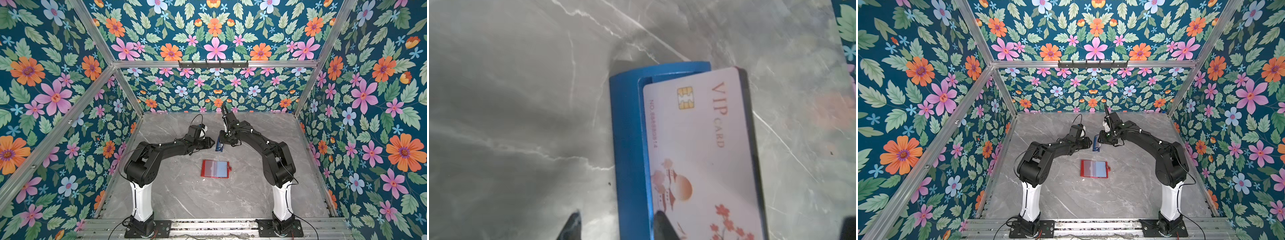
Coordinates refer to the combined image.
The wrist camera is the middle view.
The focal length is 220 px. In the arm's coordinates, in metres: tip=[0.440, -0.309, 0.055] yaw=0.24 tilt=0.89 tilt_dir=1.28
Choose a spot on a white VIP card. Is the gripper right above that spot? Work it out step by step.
White VIP card: at (703, 164)
Going straight down, the gripper lands at: (589, 207)
Error right in the image: about 0.040 m
Error up in the image: about 0.021 m
Image right, in the arm's axes = (cos(yaw), sin(yaw)) = (cos(0.24), sin(0.24)) = (0.971, 0.238)
Image up, in the arm's axes = (-sin(yaw), cos(yaw)) = (-0.238, 0.971)
Move = error right * image right + error up * image up = 0.040 * (0.971, 0.238) + 0.021 * (-0.238, 0.971) = (0.034, 0.030) m
Goal = tip + move = (0.440, -0.309) + (0.034, 0.030) = (0.474, -0.279) m
Distance to move = sqrt(0.034^2 + 0.030^2) = 0.045 m
Lined up (within 0.02 m)? 0.045 >= 0.02, so no
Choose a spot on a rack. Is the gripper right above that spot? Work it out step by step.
Rack: at (629, 164)
Going straight down, the gripper lands at: (589, 207)
Error right in the image: about 0.018 m
Error up in the image: about 0.021 m
Image right, in the arm's axes = (cos(yaw), sin(yaw)) = (cos(0.24), sin(0.24)) = (0.971, 0.238)
Image up, in the arm's axes = (-sin(yaw), cos(yaw)) = (-0.238, 0.971)
Move = error right * image right + error up * image up = 0.018 * (0.971, 0.238) + 0.021 * (-0.238, 0.971) = (0.012, 0.025) m
Goal = tip + move = (0.440, -0.309) + (0.012, 0.025) = (0.452, -0.284) m
Distance to move = sqrt(0.012^2 + 0.025^2) = 0.028 m
Lined up (within 0.02 m)? 0.028 >= 0.02, so no
